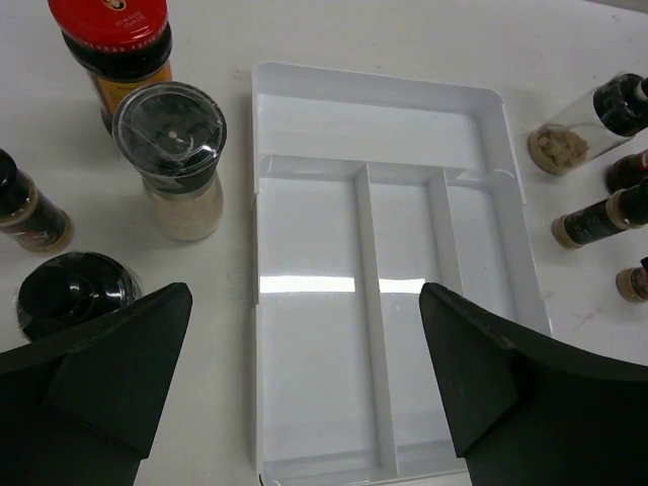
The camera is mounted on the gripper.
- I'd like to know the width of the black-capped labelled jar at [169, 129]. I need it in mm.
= 53
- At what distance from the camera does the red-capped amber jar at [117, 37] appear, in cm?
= 23.2
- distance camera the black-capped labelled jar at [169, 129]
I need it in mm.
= 226
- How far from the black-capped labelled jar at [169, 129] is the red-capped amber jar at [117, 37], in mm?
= 66
